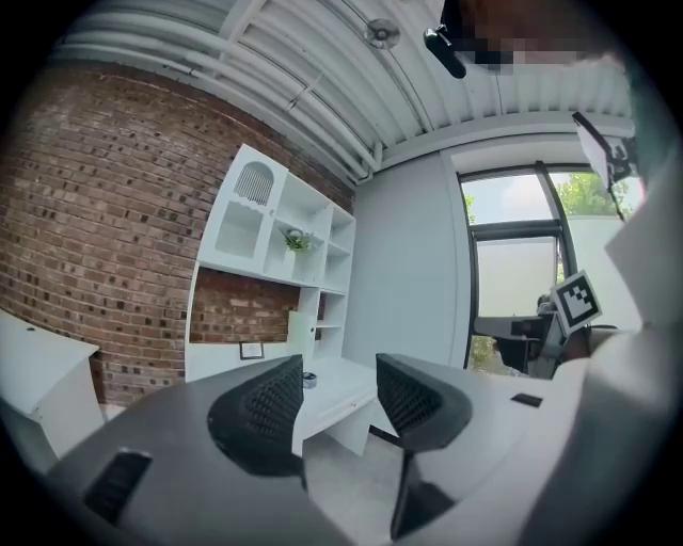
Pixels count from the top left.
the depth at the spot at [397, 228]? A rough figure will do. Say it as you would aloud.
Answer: Fifty-eight inches
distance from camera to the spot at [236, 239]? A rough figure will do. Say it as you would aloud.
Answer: Twenty-seven inches
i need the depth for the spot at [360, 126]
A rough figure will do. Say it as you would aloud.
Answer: Fifty-three inches
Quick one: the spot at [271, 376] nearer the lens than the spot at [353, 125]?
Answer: Yes
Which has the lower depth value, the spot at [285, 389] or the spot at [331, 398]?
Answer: The spot at [285, 389]
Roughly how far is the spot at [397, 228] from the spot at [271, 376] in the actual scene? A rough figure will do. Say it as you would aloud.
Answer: Sixty-three inches
